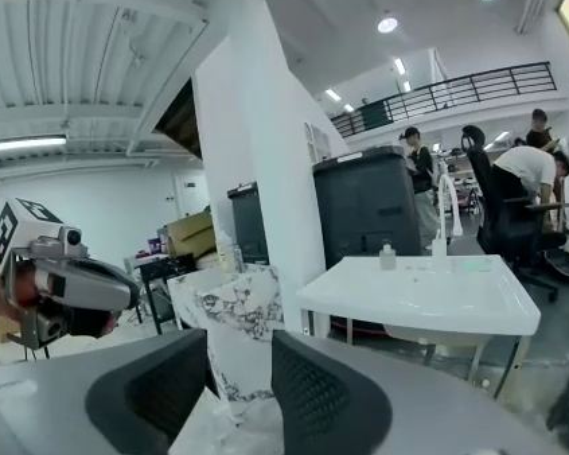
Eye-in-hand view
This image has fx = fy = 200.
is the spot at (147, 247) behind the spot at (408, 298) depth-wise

yes

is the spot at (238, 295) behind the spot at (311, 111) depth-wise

no

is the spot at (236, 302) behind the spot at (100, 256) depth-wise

no

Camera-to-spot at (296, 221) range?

The depth at the spot at (296, 221) is 1.013 m.

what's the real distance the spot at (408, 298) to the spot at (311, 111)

The spot at (408, 298) and the spot at (311, 111) sit about 3.017 m from each other.

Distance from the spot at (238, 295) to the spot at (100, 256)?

From the spot at (100, 256) to the spot at (238, 295) it is 3.704 m.

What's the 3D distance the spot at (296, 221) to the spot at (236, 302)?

As the crow flies, the spot at (296, 221) to the spot at (236, 302) is 0.484 m.

